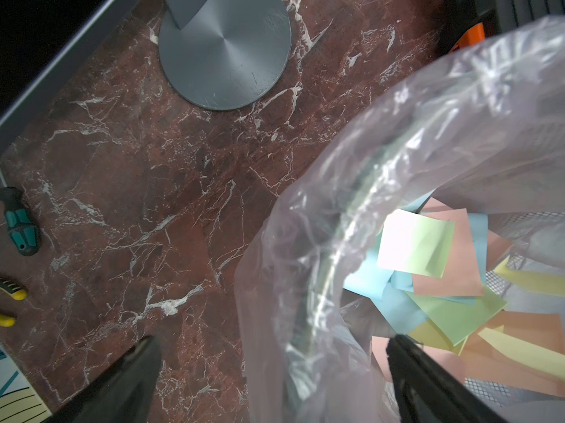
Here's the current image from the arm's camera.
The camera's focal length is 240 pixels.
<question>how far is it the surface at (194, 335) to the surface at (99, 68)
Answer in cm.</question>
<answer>41.0 centimetres</answer>
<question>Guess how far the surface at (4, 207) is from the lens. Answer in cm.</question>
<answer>34.9 centimetres</answer>
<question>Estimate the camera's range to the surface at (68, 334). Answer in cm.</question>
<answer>33.7 centimetres</answer>
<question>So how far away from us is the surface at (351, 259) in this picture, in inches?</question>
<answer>2.8 inches</answer>
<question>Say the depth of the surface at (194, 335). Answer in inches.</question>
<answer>13.1 inches</answer>
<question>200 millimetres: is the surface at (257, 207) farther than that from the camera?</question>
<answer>yes</answer>
